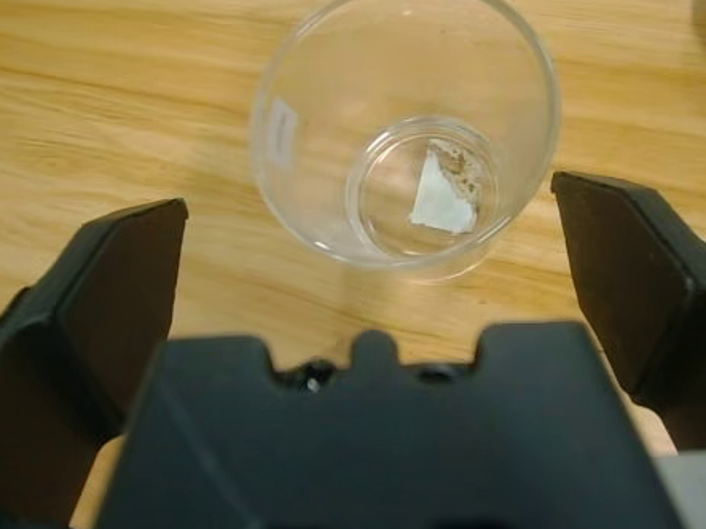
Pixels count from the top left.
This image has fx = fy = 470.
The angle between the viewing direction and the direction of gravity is 16°.
